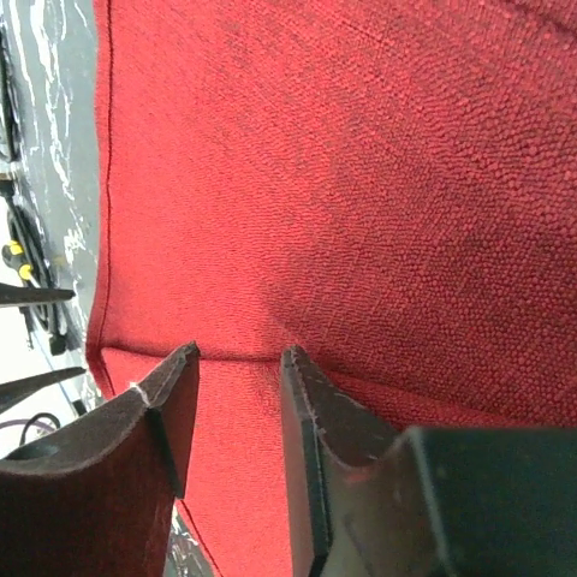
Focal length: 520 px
**Question:** How far sideways must you move the gripper to be aligned with the red cloth at 474,216? Roughly is fine.
**Answer:** That's 2 inches to the right.

